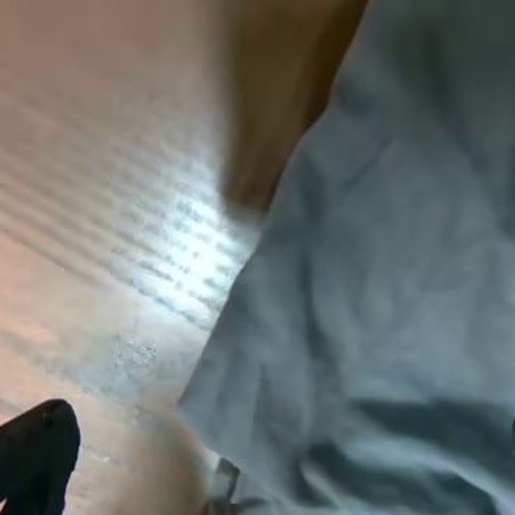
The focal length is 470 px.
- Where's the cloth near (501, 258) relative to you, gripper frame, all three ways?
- right 0.070 m, up 0.004 m and forward 0.070 m
